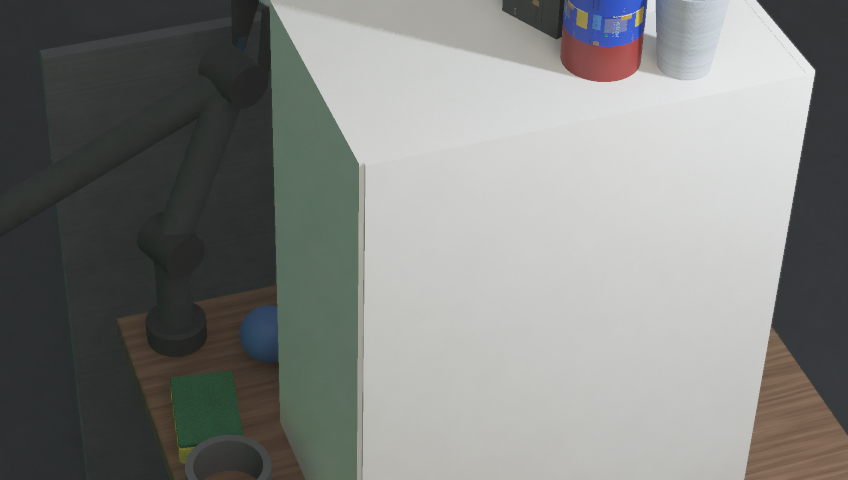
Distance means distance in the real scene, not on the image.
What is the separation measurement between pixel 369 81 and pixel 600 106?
0.21m

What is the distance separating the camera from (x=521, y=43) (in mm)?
2054

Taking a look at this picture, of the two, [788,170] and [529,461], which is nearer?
[788,170]

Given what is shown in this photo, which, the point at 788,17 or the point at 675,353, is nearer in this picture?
the point at 675,353

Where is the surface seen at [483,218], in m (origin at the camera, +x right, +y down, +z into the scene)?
(0.055, -0.020, 1.997)

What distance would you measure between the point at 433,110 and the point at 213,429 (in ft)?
1.99

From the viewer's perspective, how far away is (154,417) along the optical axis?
8.117ft

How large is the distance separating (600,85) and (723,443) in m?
0.51

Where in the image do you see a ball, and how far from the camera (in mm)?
(261, 334), 2503 mm

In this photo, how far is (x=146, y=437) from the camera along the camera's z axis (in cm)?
317.4

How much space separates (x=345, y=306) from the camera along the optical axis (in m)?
2.06

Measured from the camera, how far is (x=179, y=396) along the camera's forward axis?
245.7 cm

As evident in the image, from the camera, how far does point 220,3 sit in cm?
422.5

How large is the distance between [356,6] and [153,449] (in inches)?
49.87

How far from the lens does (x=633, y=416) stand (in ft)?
7.38

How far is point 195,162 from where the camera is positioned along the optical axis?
2.42 metres

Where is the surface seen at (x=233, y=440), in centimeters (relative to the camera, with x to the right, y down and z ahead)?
(-20.9, 22.0, 238.2)

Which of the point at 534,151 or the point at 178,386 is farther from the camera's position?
the point at 178,386
